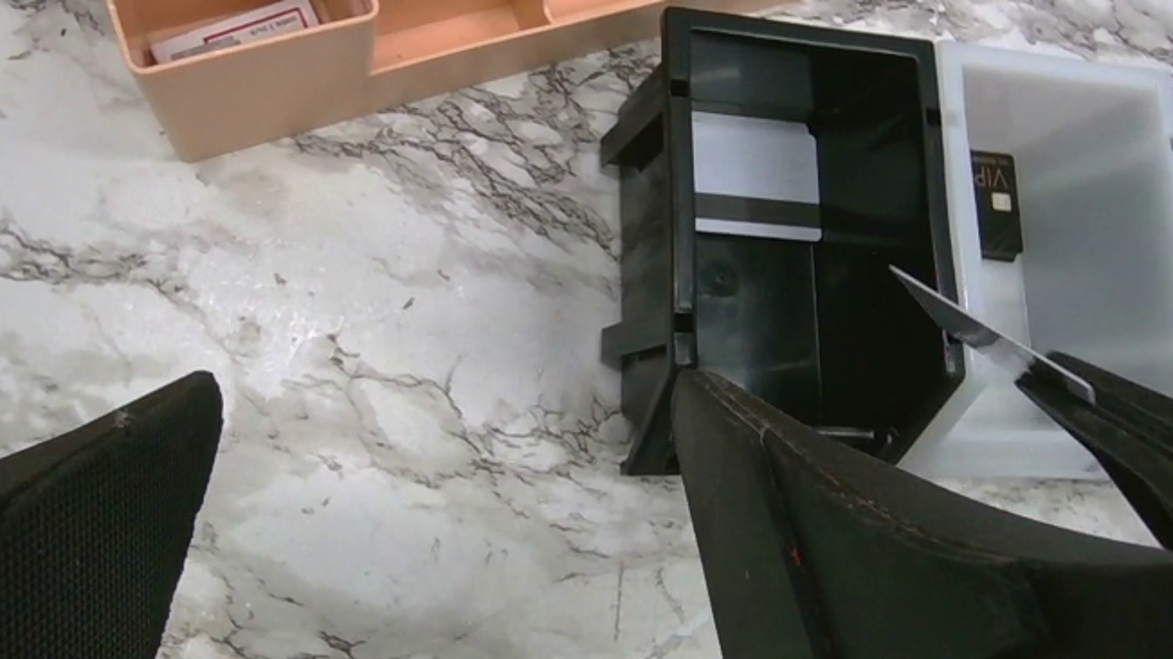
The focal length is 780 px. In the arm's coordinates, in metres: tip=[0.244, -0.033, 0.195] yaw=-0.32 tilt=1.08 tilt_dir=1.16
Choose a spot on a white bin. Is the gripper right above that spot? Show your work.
White bin: pixel (1096, 297)
Going straight down, the gripper lands at: (382, 421)
Offset right in the picture ≈ 0.334 m
Offset up in the picture ≈ 0.058 m
Picture right, in the arm's axes = (cos(yaw), sin(yaw)) = (cos(-0.32), sin(-0.32)) = (0.949, -0.315)
Picture up, in the arm's axes = (-sin(yaw), cos(yaw)) = (0.315, 0.949)
Move = offset right * picture right + offset up * picture up = 0.334 * (0.949, -0.315) + 0.058 * (0.315, 0.949) = (0.335, -0.050) m
Target = tip + move = (0.244, -0.033) + (0.335, -0.050) = (0.579, -0.083) m
Distance to move = sqrt(0.335^2 + (-0.050)^2) = 0.339 m
Lined up (within 0.02 m)? 0.339 >= 0.02, so no
